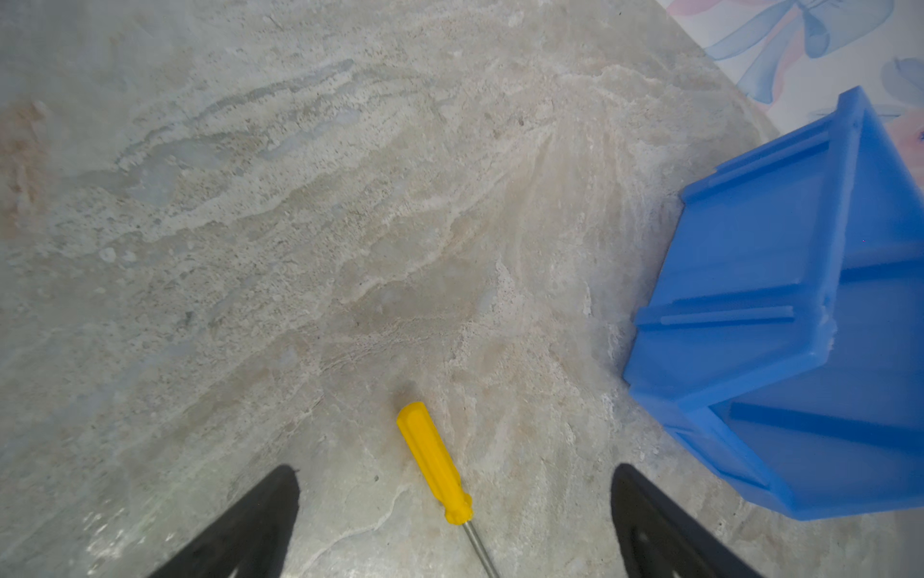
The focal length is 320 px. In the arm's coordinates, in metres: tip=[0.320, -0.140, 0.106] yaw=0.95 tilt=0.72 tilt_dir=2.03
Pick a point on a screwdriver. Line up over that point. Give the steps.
Screwdriver: pixel (415, 424)
Where the gripper would land: (386, 418)
Error right in the picture ≈ 0.012 m
Error up in the picture ≈ -0.001 m
Picture right, in the arm's axes = (cos(yaw), sin(yaw)) = (cos(0.95), sin(0.95)) = (0.582, 0.813)
Picture up, in the arm's axes = (-sin(yaw), cos(yaw)) = (-0.813, 0.582)
Move = error right · picture right + error up · picture up = 0.012 · (0.582, 0.813) + (-0.001) · (-0.813, 0.582) = (0.008, 0.009) m
Target = tip + move = (0.320, -0.140) + (0.008, 0.009) = (0.328, -0.131) m
Length of the move = √(0.008² + 0.009²) = 0.012 m
Lined up already (within 0.02 m)? 0.012 < 0.02, so yes
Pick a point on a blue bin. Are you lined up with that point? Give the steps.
Blue bin: pixel (775, 368)
Where the gripper would land: (386, 418)
Error right in the picture ≈ 0.175 m
Error up in the picture ≈ 0.025 m
Picture right, in the arm's axes = (cos(yaw), sin(yaw)) = (cos(0.95), sin(0.95)) = (0.582, 0.813)
Picture up, in the arm's axes = (-sin(yaw), cos(yaw)) = (-0.813, 0.582)
Move = error right · picture right + error up · picture up = 0.175 · (0.582, 0.813) + 0.025 · (-0.813, 0.582) = (0.082, 0.157) m
Target = tip + move = (0.320, -0.140) + (0.082, 0.157) = (0.402, 0.017) m
Length of the move = √(0.082² + 0.157²) = 0.177 m
Lined up (within 0.02 m)? 0.177 ≥ 0.02, so no
